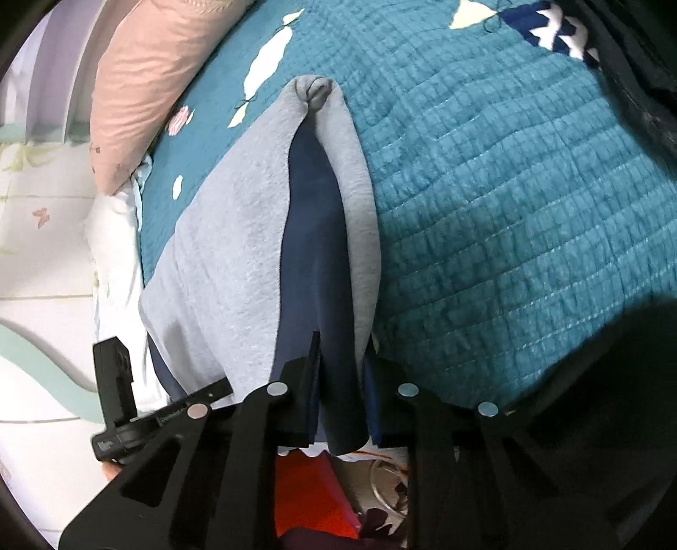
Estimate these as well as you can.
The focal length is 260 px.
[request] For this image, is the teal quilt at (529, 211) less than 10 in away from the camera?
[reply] yes
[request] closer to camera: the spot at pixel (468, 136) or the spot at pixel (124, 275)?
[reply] spot at pixel (468, 136)
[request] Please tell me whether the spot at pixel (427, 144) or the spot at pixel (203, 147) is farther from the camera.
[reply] spot at pixel (203, 147)
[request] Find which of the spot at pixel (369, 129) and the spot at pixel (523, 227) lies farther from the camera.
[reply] spot at pixel (369, 129)
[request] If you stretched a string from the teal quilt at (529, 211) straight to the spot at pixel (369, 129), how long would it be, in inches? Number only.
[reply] 4.5
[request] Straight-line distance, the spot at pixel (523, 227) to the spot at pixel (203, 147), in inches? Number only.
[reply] 14.8
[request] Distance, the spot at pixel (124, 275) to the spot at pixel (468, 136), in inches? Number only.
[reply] 29.4
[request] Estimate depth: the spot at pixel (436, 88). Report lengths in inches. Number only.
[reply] 5.0
